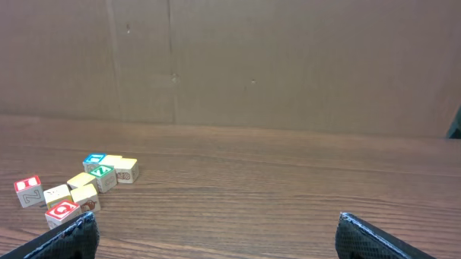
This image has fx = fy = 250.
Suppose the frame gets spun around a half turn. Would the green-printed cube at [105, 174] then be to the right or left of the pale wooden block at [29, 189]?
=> left
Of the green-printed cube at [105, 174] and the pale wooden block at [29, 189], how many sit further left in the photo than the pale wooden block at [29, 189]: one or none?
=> none
